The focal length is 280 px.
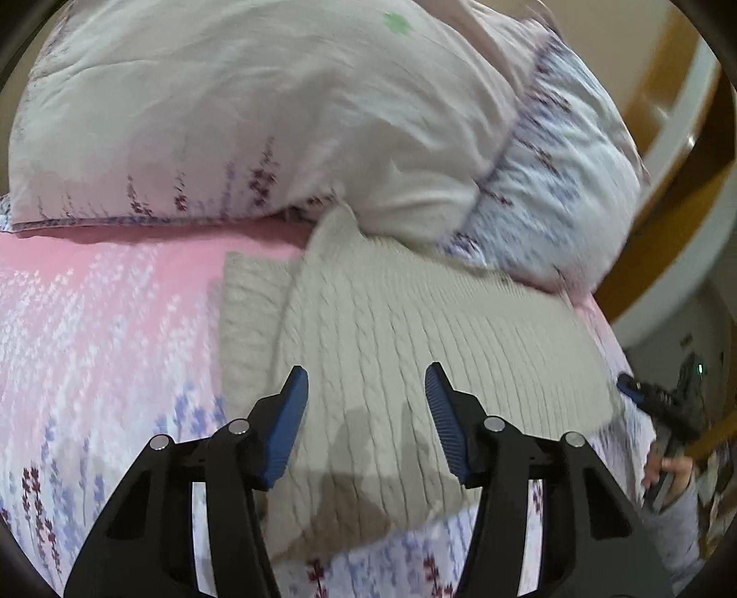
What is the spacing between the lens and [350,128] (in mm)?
167

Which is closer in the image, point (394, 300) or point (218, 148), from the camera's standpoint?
point (218, 148)

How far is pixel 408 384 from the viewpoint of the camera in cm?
18.0

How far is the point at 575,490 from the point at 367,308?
18.4cm

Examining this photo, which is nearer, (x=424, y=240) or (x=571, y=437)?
(x=571, y=437)

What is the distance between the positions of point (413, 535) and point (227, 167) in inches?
10.49

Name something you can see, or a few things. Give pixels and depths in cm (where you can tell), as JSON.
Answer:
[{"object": "bed", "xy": [92, 331]}, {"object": "folded beige sweater", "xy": [414, 349], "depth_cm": 20.7}]

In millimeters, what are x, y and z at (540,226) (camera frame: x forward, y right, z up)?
(320, 231, 99)

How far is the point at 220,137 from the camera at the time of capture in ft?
0.48

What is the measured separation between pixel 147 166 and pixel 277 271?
127mm

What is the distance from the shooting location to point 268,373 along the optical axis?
6.11 inches

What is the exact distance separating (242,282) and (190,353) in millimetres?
58

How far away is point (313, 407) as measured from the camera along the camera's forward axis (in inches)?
5.61

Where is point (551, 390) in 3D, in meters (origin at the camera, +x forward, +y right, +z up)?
(0.227, 0.181, -0.088)

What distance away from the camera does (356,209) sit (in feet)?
0.76

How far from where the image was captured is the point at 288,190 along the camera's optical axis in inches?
7.91

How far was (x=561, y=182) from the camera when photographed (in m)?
0.29
